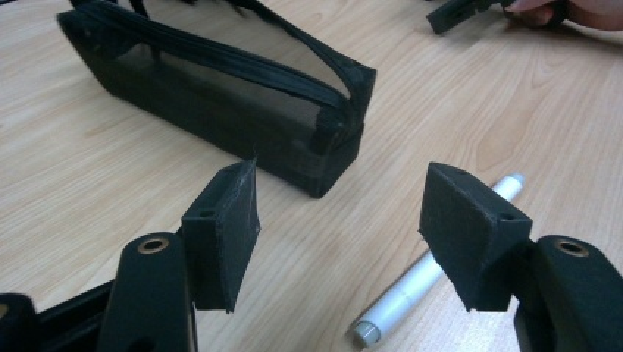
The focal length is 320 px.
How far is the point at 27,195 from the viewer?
0.19m

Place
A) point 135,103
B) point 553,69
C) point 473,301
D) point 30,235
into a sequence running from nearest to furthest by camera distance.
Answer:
1. point 473,301
2. point 30,235
3. point 135,103
4. point 553,69

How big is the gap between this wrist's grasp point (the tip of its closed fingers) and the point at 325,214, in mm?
80

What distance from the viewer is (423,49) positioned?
31.2cm

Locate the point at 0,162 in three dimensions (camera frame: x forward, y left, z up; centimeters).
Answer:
(20.7, 20.3, 0.9)

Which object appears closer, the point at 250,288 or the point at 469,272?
the point at 469,272

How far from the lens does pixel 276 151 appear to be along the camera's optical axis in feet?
0.59

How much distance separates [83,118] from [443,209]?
25.7 cm

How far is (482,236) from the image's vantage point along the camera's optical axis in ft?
0.24

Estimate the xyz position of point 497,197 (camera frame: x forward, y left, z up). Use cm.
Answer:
(8.1, -4.7, -0.5)

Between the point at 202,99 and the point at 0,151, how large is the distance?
0.15 meters

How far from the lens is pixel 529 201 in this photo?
0.670 ft

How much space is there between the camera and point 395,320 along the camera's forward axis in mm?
148

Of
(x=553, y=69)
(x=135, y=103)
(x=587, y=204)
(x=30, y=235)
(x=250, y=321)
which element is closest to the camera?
(x=250, y=321)

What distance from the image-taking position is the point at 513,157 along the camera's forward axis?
22.7 cm

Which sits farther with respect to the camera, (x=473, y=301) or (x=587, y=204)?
(x=587, y=204)

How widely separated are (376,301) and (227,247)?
0.368 ft

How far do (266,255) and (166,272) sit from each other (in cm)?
11.6

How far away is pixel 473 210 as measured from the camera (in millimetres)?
77

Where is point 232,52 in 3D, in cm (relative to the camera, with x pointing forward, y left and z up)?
(15.9, 3.9, 6.2)

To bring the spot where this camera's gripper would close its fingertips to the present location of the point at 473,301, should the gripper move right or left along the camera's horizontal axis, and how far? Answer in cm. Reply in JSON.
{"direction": "right", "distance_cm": 3.0}

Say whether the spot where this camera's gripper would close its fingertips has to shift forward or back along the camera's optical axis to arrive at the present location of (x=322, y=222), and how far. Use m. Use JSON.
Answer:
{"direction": "forward", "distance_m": 0.075}

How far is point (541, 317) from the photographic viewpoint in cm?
6.4

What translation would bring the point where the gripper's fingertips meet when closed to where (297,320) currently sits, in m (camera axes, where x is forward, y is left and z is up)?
(0.041, 0.016, -0.063)

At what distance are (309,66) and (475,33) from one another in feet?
0.86

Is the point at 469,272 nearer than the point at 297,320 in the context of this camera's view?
Yes

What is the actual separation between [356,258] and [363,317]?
0.03 metres
